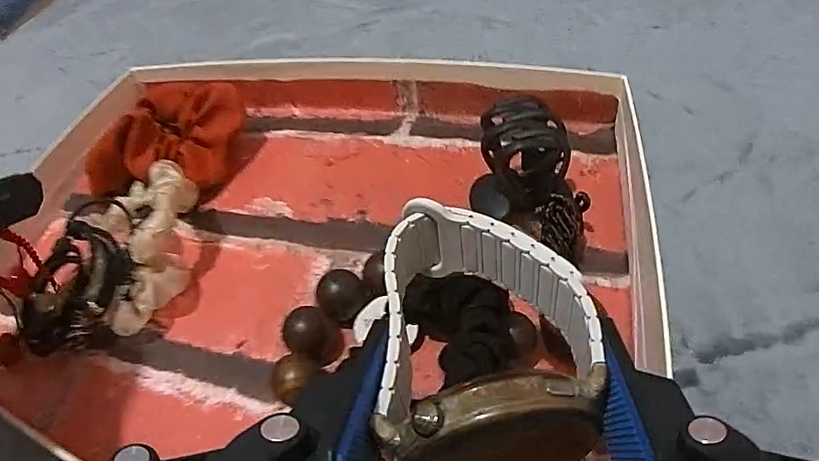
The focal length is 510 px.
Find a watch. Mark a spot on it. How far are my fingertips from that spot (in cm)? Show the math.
Where the fingertips would meet: at (491, 347), depth ≈ 12.9 cm
Watch: at (494, 436), depth ≈ 8.8 cm
Ahead = object depth − fingertip depth = 8.8 − 12.9 = -4.1 cm
Right of the fingertips ≈ 0.0 cm
Down from the fingertips ≈ 0.6 cm
Distance = √(ahead² + right² + down²) = √((-4.1)² + 0.0² + 0.6²) = 4.1 cm
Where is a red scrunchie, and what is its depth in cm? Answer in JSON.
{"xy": [186, 125], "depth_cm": 23.8}
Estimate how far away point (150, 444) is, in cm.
14.6
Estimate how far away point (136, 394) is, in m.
0.16
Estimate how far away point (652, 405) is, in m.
0.09
